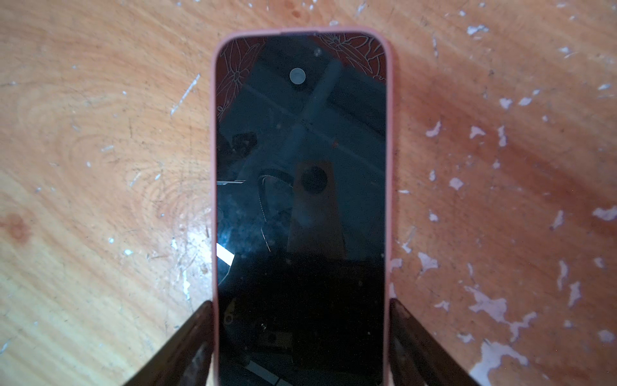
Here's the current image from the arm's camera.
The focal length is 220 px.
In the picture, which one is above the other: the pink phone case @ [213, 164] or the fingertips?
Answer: the pink phone case @ [213, 164]
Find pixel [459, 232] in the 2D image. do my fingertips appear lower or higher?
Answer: lower
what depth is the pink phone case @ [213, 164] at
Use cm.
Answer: 9.8 cm
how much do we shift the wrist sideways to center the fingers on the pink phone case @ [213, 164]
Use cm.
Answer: 4.1 cm to the left
